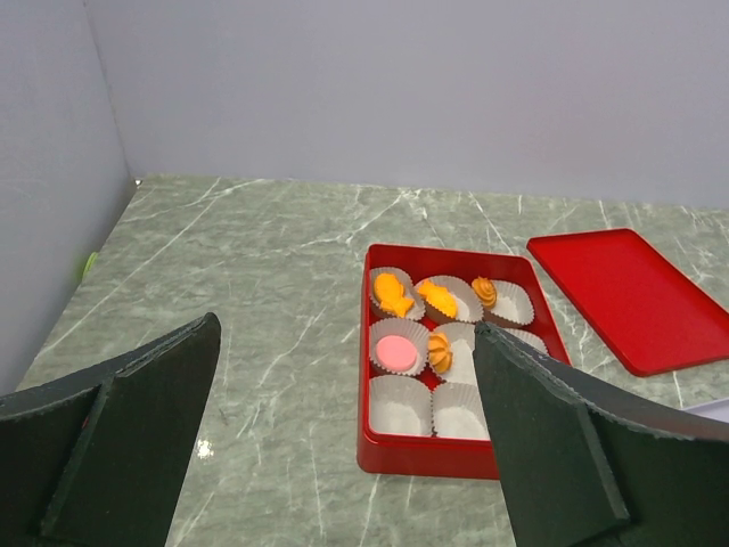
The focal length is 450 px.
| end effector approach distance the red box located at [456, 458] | 38 millimetres |
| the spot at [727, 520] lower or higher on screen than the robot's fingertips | Lower |
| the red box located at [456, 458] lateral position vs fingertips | Right by 83 millimetres |
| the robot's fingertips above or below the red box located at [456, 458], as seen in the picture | Above |
